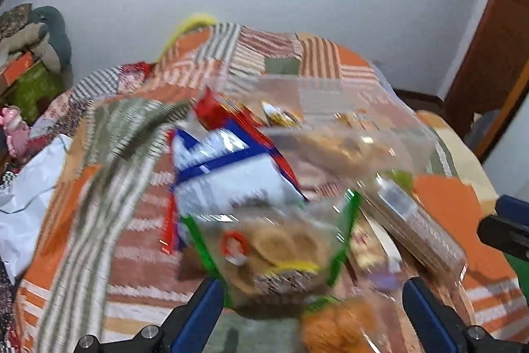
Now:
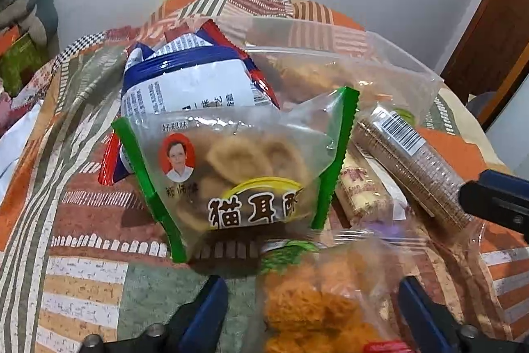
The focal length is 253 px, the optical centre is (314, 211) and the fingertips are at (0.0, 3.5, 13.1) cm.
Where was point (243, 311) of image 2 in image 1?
[280, 342]
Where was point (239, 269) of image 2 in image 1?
[274, 313]
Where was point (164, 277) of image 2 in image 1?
[219, 320]
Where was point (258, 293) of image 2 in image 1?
[295, 329]
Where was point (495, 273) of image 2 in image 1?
[478, 306]
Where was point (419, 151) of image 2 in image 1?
[411, 215]
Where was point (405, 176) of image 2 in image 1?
[399, 235]
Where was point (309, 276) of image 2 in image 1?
[330, 316]
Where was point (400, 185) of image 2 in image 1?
[396, 241]
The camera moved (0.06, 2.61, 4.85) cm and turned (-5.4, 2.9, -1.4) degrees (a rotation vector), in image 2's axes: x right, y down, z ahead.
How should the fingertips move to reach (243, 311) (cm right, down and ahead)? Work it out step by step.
Same point in image 1: (280, 342)
Lens distortion: large, but it mostly cancels out here
Without the rotation = (280, 342) rotated by (5.4, -2.9, 1.4) degrees = (266, 313)
Disparity in x = 266 − 243 = 23 px
Pixels from centre = 266 − 314 = -48 px
Depth = (focal length × move right − pixels from centre × move ahead) / disparity = (253 × 0.06 − (-48) × 4.85) / 23 = (15.18 − (-232.8)) / 23 = 247.98 / 23 = 10.8 cm
Right of the camera ≈ -3.3 cm
Down from the camera ≈ 4.7 cm
Offset = (right, down, depth) − fingertips = (-3.3, 4.7, 10.8) − (0.0, 3.5, 13.1) = (-3.3, 1.2, -2.3) cm
Between the fingers? maybe
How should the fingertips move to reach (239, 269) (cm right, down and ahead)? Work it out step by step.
Same point in image 1: (274, 313)
Lens distortion: small
Without the rotation = (274, 313) rotated by (5.4, -2.9, 1.4) degrees = (260, 286)
Disparity in x = 260 − 239 = 21 px
Pixels from centre = 260 − 314 = -54 px
Depth = (focal length × move right − pixels from centre × move ahead) / disparity = (253 × 0.06 − (-54) × 4.85) / 21 = (15.18 − (-261.9)) / 21 = 277.08 / 21 = 13.2 cm
Right of the camera ≈ -4.2 cm
Down from the camera ≈ 3.2 cm
Offset = (right, down, depth) − fingertips = (-4.2, 3.2, 13.2) − (0.0, 3.5, 13.1) = (-4.2, -0.3, 0.1) cm
Between the fingers? maybe
